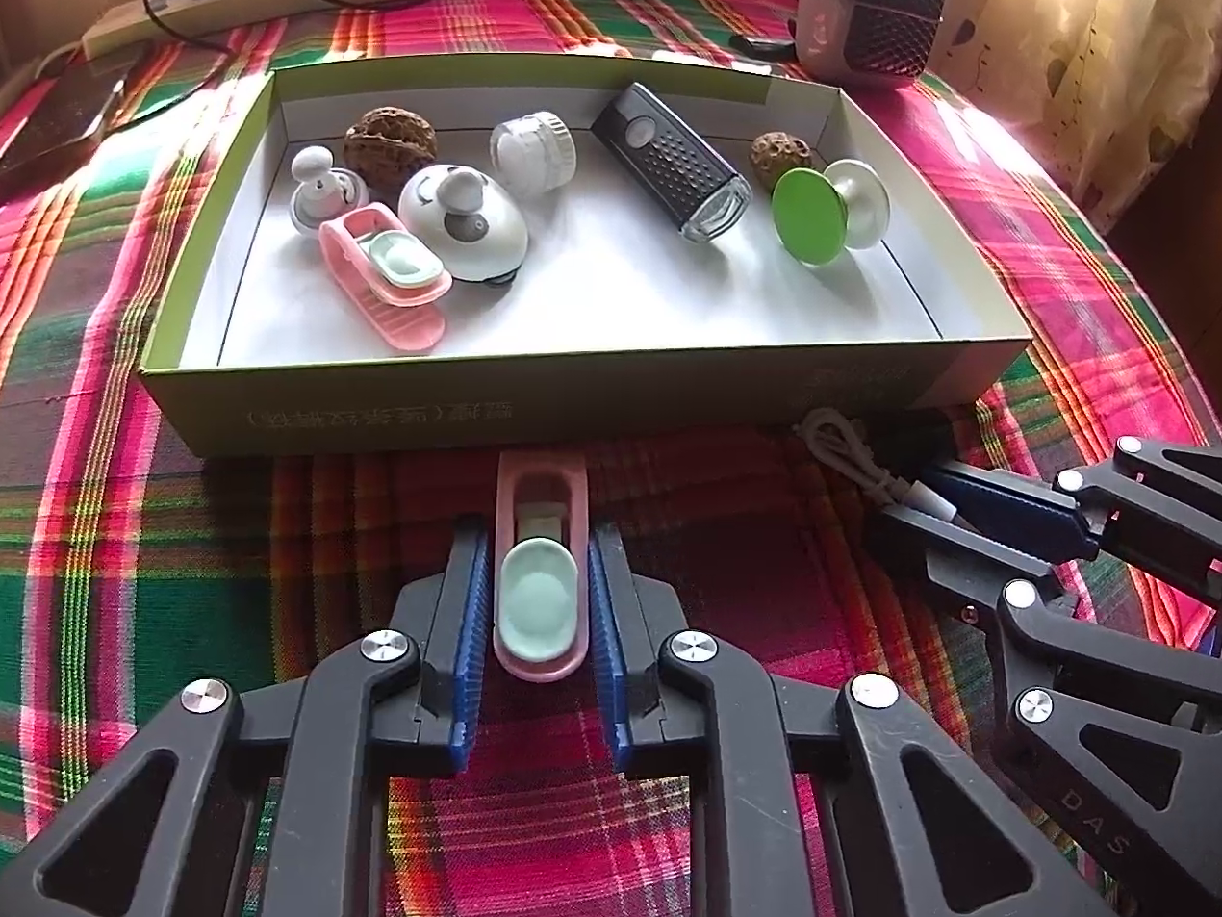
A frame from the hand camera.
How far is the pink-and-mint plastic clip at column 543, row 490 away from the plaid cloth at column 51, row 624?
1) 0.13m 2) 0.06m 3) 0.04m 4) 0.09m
1

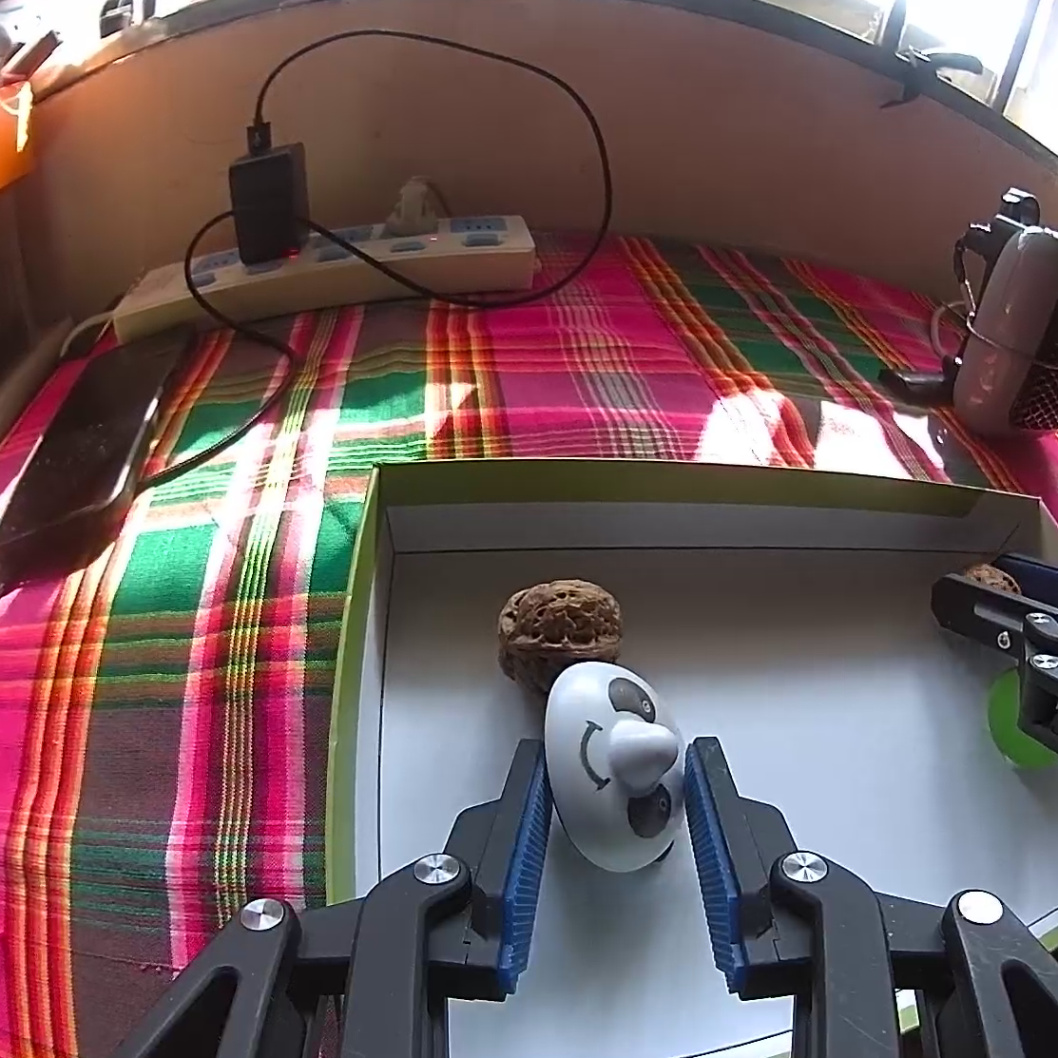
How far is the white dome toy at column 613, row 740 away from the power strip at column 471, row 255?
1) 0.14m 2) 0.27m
2

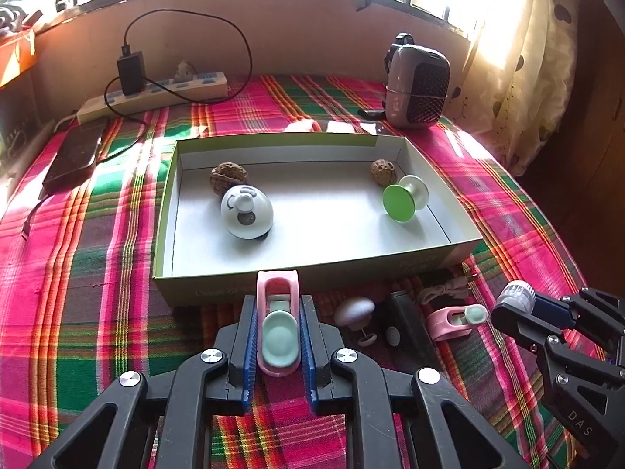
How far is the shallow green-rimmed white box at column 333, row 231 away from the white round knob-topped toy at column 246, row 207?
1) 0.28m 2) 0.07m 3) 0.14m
2

